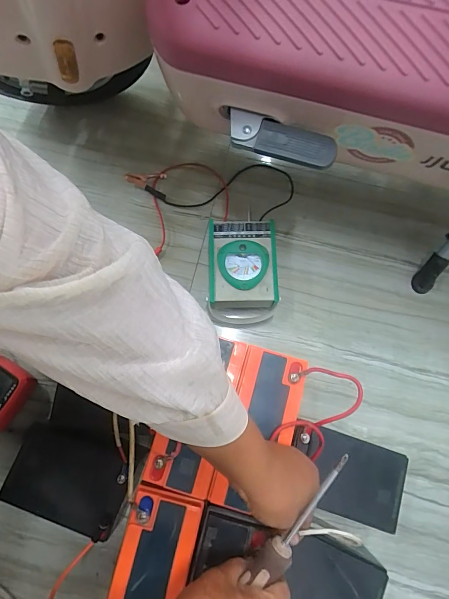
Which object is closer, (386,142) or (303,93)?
(303,93)

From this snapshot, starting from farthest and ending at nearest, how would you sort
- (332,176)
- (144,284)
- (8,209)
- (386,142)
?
(332,176) > (386,142) > (144,284) > (8,209)

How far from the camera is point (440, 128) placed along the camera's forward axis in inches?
14.37

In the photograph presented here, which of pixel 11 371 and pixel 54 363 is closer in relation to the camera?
pixel 54 363

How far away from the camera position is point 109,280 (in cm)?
18.6

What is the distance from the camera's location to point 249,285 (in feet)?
1.773

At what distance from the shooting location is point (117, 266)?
0.617 feet

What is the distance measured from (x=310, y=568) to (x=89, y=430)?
338mm

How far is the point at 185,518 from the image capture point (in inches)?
14.22

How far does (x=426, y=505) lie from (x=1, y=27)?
89.7 cm

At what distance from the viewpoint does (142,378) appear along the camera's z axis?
0.199 m

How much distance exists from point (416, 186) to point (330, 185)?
16.8 cm

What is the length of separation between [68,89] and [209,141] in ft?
0.904

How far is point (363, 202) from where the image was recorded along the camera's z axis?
0.670 m

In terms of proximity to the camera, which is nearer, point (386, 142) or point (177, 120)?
point (386, 142)

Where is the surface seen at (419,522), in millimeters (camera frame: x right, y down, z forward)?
(304, 348, 525)

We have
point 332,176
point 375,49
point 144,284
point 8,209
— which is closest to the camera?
point 8,209

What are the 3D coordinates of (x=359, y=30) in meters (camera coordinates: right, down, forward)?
(0.136, -0.270, 0.337)

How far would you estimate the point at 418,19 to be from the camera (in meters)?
0.329

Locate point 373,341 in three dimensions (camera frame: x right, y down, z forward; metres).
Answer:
(0.262, 0.073, 0.592)

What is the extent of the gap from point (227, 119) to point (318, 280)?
12.55 inches

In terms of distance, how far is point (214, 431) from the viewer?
248 millimetres

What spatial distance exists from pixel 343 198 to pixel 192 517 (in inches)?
23.47
